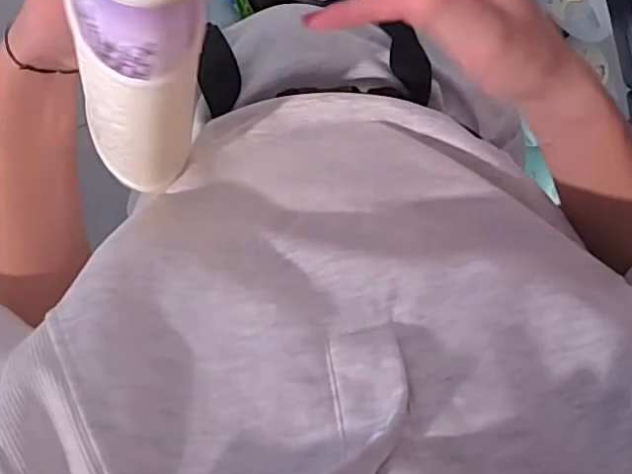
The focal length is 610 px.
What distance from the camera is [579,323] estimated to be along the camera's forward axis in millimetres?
222

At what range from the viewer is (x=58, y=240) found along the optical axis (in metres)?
0.359

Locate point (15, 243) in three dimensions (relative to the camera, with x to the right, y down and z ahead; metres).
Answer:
(-0.184, 0.010, 0.345)

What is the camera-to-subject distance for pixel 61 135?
0.347 meters

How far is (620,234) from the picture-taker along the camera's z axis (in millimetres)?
342

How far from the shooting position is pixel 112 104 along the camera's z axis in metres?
0.263

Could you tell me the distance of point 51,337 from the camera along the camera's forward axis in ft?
0.760

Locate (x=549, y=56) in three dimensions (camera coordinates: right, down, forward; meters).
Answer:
(0.107, -0.075, 0.250)

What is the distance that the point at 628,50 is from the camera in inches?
23.69

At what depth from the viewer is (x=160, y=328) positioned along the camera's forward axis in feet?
0.790

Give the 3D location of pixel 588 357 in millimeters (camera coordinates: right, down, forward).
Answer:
(104, 50, 215)

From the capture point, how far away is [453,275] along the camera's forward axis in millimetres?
251
